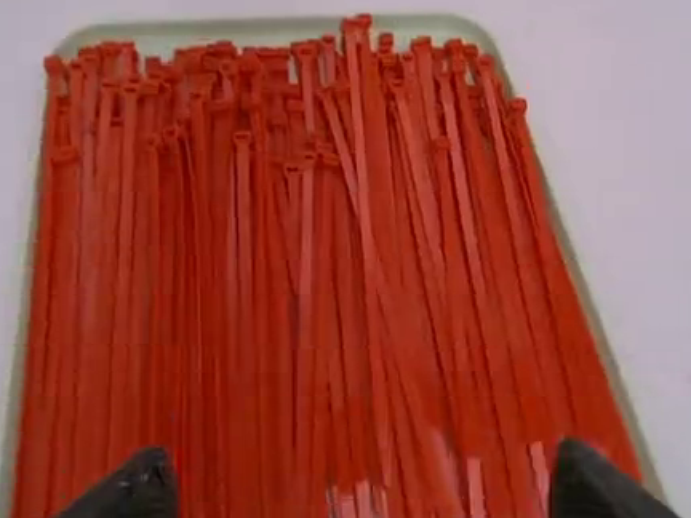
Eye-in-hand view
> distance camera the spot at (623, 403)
0.283 m
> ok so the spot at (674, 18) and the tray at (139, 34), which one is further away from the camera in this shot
the spot at (674, 18)
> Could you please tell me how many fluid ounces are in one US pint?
16 US fluid ounces.
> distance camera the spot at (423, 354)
0.283 m
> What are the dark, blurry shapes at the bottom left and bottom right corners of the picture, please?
They appear to be the tips of the gripper's fingers.
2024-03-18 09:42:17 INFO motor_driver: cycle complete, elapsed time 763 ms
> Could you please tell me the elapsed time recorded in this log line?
The recorded elapsed time is 763 ms.
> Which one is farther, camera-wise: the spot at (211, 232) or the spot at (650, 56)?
the spot at (650, 56)
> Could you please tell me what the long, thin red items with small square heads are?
They look like red plastic cable ties.
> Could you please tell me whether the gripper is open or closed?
It looks open.
